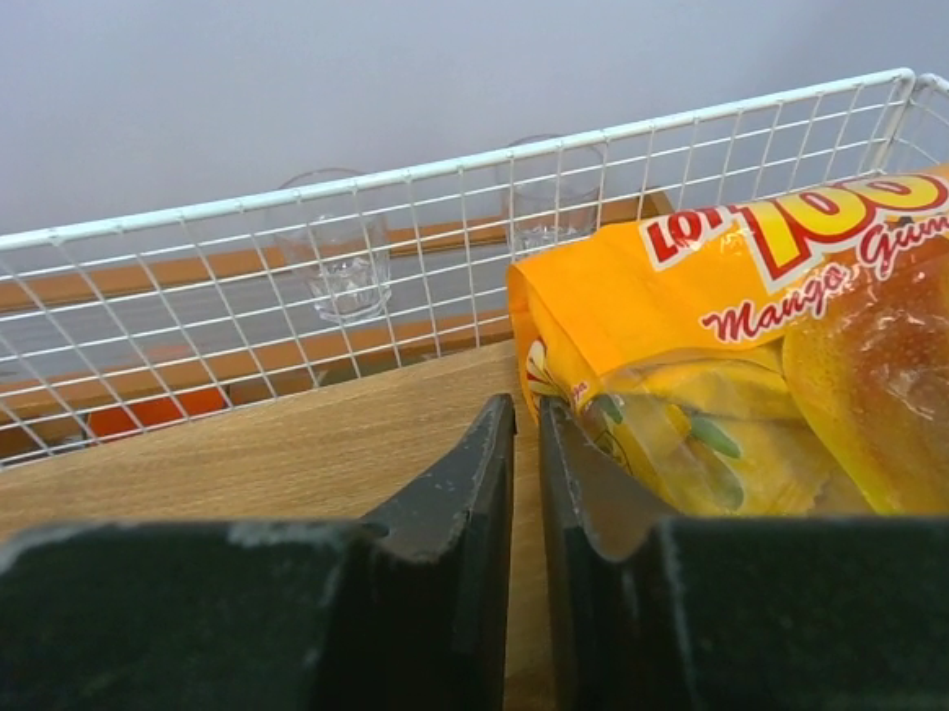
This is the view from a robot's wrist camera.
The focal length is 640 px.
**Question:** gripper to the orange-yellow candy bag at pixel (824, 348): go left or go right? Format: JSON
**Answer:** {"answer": "right"}

